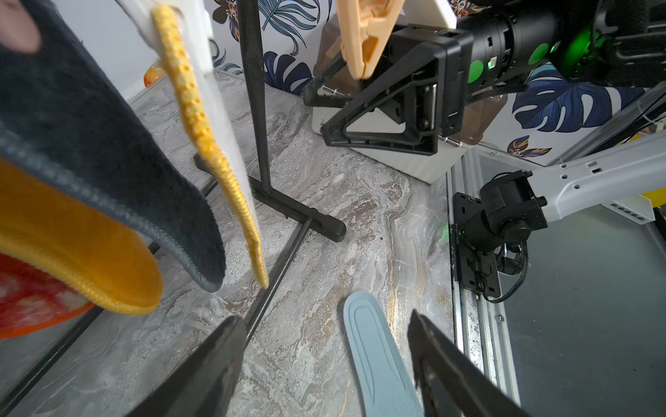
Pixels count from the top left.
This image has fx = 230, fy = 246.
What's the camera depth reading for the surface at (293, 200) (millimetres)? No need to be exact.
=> 420mm
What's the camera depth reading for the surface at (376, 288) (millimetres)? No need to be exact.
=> 384mm
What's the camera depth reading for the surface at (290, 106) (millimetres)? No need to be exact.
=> 588mm
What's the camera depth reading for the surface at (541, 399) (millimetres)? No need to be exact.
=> 338mm
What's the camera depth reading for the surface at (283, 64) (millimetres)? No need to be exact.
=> 637mm
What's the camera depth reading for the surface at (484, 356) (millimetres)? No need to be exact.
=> 357mm
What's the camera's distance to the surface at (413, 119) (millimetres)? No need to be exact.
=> 165mm
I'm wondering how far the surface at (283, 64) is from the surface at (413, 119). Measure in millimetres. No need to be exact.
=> 581mm
